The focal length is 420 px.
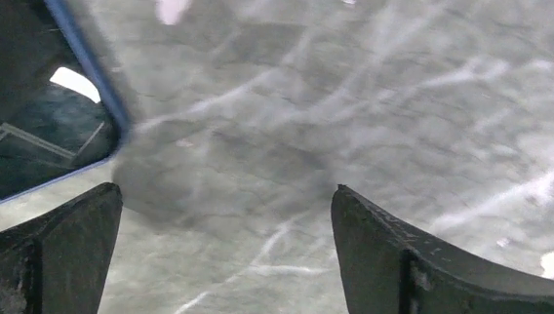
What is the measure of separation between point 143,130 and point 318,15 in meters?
0.068

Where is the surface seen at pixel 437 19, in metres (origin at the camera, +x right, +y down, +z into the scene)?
(0.049, -0.042, 0.131)

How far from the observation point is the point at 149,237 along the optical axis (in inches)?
6.22

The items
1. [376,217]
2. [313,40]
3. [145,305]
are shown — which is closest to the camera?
[376,217]

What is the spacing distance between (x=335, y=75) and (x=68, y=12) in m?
0.084

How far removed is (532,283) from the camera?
7.0cm

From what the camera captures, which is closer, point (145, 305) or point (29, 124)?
point (29, 124)

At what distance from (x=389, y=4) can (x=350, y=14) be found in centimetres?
1.2

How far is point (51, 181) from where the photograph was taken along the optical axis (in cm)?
14.1

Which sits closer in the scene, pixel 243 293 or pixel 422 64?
pixel 422 64

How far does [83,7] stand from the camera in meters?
0.120

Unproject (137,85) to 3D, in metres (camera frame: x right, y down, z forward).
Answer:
(-0.045, -0.023, 0.132)

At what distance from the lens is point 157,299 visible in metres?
0.172

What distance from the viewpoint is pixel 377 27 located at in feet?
0.429

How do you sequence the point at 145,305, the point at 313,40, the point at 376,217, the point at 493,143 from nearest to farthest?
the point at 376,217 < the point at 313,40 < the point at 493,143 < the point at 145,305

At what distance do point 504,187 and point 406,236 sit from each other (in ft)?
0.269

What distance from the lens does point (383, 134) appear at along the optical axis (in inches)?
5.79

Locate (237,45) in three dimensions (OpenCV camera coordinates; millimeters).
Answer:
(-12, -35, 129)

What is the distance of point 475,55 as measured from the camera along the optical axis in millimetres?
138

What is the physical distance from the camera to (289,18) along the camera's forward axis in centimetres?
12.7

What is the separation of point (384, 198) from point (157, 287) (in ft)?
0.315

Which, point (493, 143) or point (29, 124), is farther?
point (493, 143)
